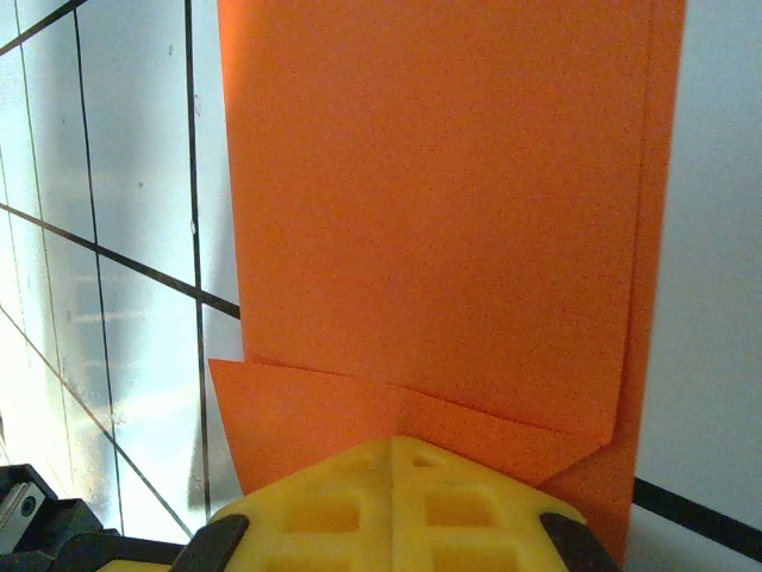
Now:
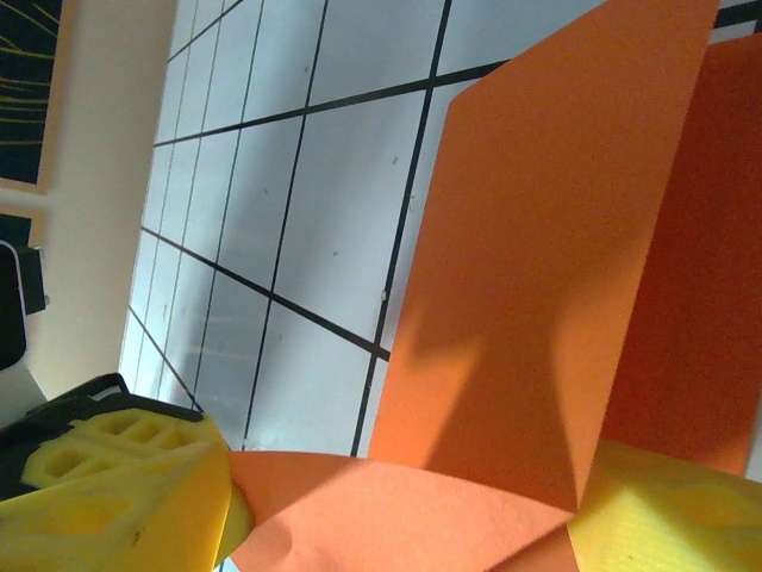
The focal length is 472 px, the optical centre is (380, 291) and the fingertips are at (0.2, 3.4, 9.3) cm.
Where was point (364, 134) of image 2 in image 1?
[135, 21]
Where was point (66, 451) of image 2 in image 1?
out of view
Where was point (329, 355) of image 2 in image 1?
[162, 309]
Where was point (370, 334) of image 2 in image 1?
[191, 276]
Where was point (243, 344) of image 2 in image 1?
[86, 310]
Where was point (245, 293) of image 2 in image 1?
[75, 251]
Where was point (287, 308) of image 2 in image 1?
[114, 260]
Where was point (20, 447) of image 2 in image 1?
out of view
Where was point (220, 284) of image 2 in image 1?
[51, 244]
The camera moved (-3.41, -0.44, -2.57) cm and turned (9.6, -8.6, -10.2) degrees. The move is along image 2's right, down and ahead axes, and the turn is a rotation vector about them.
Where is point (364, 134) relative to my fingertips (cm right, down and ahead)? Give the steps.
Same point in image 1: (135, 21)
Lens distortion: small
Without the rotation = (135, 21) rotated by (-9.6, 8.6, 10.2) degrees = (271, 101)
Parallax in x = 271 - 364 = -93 px
Pixels from centre = 271 - 380 = -109 px
Depth = (focal length * move right - pixels from centre * move ahead) / parallax = (472 * (-3.41) - (-109) * (-2.57)) / (-93) = (-1609.52 - 280.13) / (-93) = -1889.65 / (-93) = 20.3 cm
Right of the camera = (x - centre x) * depth / focal length = (364 - 380) * 20.3 / 472 = -0.7 cm
Down from the camera = (y - centre y) * depth / focal length = (134 - 291) * 20.3 / 472 = -6.8 cm
From the fingertips = (right, down, depth) - fingertips = (-0.7, -6.8, 20.3) - (0.2, 3.4, 9.3) = (-0.9, -10.2, 11.0) cm
Between the fingers? no
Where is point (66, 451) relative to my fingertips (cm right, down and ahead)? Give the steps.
Same point in image 1: out of view, so can't triangulate
Estimated depth: about 13.7 cm
Right of the camera: about -9.3 cm
Down from the camera: about 4.7 cm
From the fingertips = (right, down, depth) - fingertips = (-9.3, 4.7, 13.7) - (0.2, 3.4, 9.3) = (-9.5, 1.3, 4.4) cm
Between the fingers? no
